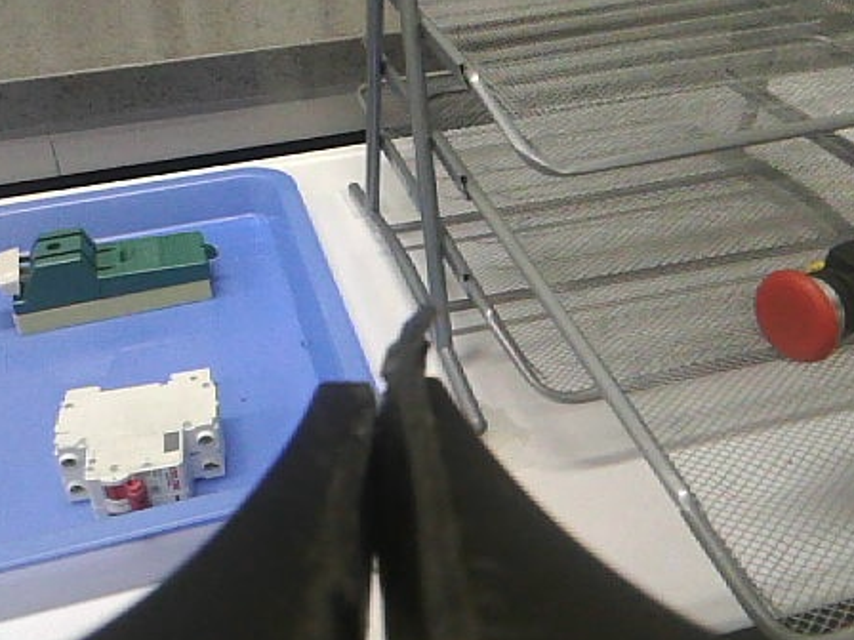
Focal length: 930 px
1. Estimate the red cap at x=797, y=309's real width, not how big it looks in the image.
0.037 m
